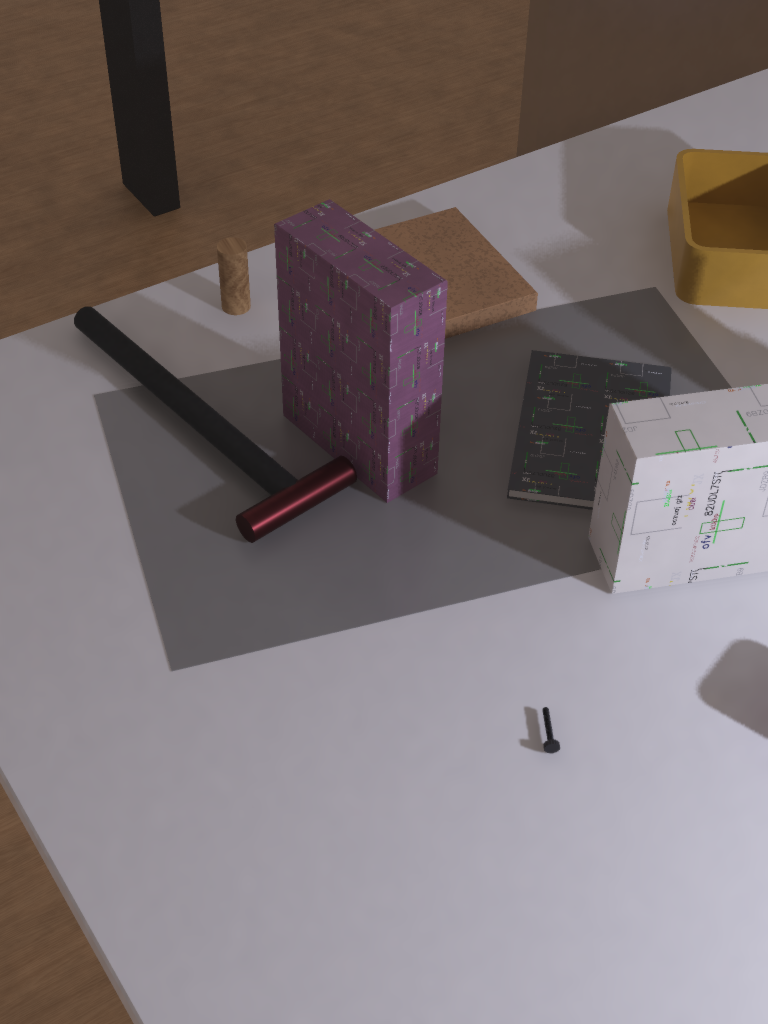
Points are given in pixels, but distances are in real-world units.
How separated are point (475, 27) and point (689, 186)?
192.7cm

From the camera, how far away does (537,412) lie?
131.9 cm

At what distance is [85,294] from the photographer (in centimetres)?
260.4

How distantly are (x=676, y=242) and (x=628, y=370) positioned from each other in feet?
0.655

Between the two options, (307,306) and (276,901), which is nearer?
(276,901)

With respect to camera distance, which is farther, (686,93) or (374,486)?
(686,93)

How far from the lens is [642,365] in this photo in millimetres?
1368

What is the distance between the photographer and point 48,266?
8.736ft

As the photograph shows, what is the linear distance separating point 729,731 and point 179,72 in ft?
8.096

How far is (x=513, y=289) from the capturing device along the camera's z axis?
1.430 meters

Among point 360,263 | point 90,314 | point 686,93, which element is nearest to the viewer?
point 360,263

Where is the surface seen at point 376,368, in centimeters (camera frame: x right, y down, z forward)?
(-0.6, -11.4, 116.0)

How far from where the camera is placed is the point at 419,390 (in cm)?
118.7

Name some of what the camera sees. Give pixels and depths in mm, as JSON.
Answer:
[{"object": "book", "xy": [572, 423], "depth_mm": 1309}, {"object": "cylinder", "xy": [234, 276], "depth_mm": 1401}]

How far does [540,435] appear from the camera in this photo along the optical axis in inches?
51.06

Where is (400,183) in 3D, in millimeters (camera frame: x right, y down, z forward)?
(32, -646, 2872)

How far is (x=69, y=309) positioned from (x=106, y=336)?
125.4cm

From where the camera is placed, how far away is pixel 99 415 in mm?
1327
